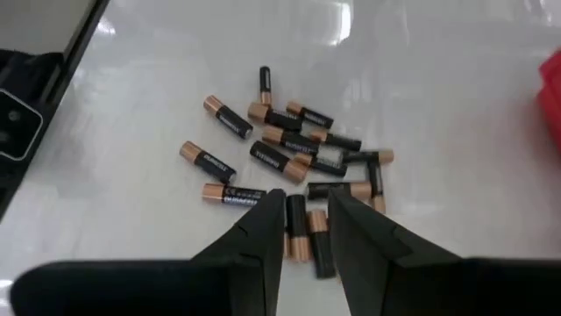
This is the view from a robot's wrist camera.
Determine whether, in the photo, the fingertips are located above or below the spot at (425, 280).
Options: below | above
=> above
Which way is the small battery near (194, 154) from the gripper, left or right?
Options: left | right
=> left
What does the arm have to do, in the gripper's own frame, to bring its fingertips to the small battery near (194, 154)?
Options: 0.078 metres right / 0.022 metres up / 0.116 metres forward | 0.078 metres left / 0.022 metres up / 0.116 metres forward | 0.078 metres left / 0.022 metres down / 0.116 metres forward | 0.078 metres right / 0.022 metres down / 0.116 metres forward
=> 0.078 metres left / 0.022 metres down / 0.116 metres forward
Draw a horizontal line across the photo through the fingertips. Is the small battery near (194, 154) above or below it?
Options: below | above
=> above
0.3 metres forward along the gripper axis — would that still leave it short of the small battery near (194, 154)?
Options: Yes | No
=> No
